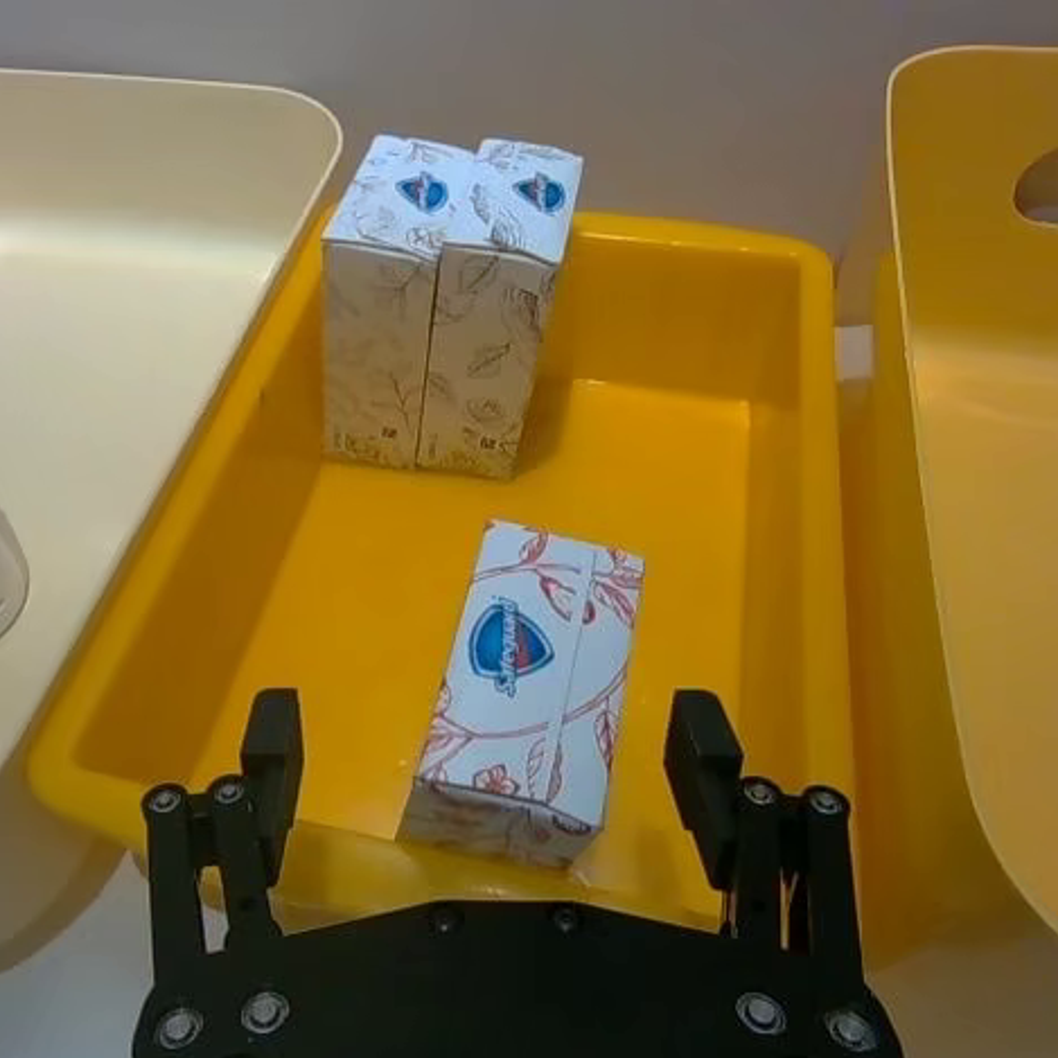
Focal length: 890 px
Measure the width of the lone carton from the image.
about 1.3 inches

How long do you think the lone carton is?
about 2.6 inches

